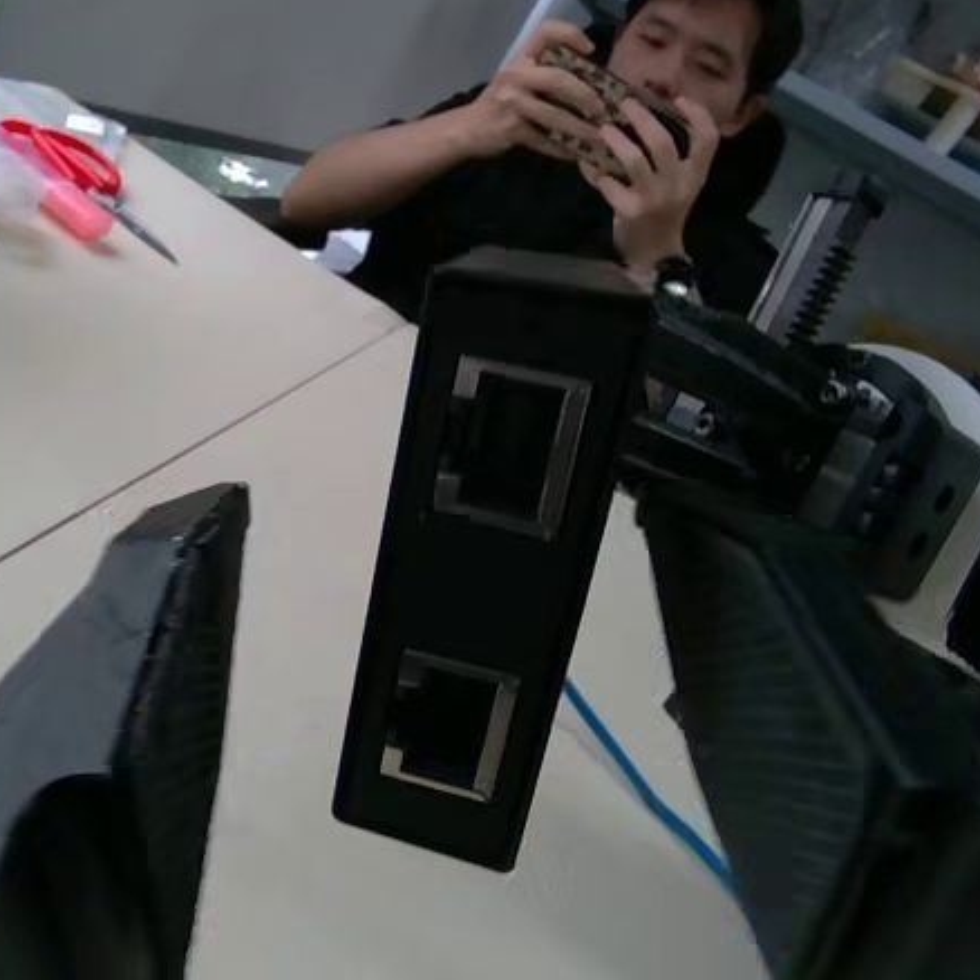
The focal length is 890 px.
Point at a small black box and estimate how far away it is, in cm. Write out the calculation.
Position in the image: (529, 370)
Edges: (386, 529), (589, 574)
Size in pixels = √((589 - 386)² + (574 - 529)²) = 208 px
True size ≈ 2.2 cm
Depth = focal length × true size / size in pixels = 890 × 2.2 / 208 = 9.4 cm
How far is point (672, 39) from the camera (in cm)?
89.6
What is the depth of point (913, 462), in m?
0.16
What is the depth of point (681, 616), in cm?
9.2
